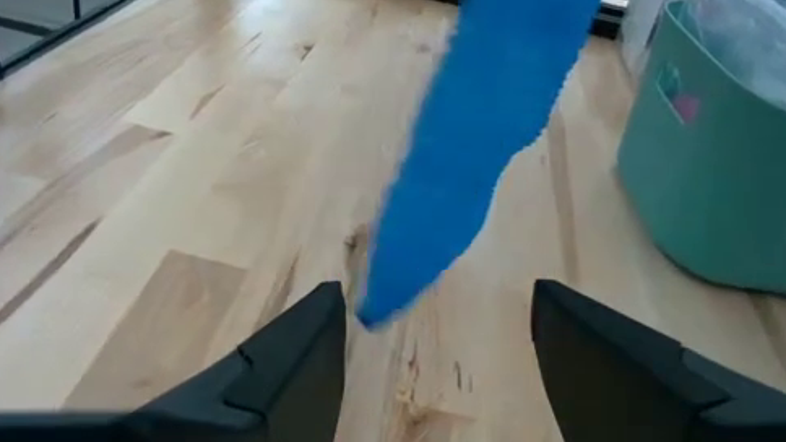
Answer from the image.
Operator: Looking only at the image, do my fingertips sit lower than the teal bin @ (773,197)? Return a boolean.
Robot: True
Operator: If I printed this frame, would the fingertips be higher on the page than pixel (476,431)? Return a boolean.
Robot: True
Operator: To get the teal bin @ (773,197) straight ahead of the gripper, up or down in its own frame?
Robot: Down
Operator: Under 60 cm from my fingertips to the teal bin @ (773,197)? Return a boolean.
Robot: True
